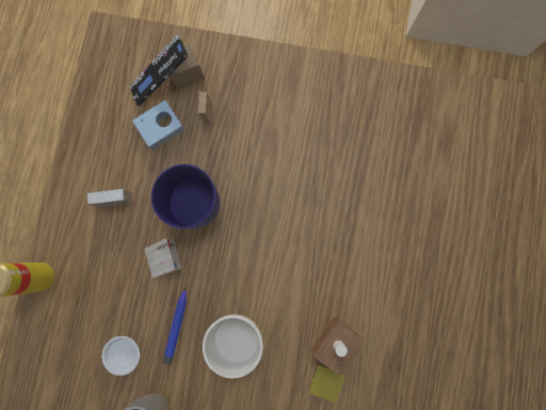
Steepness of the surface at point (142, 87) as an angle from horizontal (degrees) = 38°
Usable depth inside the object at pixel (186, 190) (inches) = 4 inches
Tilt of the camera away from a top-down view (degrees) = 7°
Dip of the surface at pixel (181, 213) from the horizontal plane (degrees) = 1°
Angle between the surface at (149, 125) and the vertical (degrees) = 89°
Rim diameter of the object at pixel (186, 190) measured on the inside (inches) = 4 inches
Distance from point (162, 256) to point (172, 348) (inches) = 6 inches
